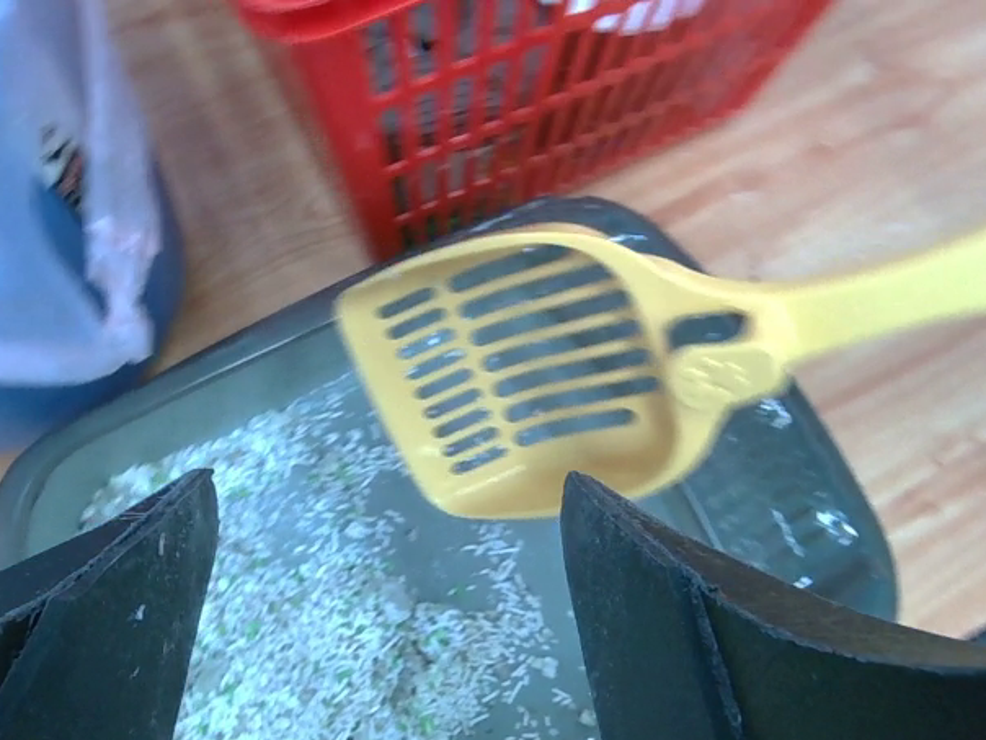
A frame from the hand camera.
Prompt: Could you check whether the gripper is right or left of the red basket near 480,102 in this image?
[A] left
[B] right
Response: [A]

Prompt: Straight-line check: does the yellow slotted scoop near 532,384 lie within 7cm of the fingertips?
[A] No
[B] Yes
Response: [A]

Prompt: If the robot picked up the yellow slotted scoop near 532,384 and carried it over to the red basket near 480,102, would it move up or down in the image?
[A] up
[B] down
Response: [A]

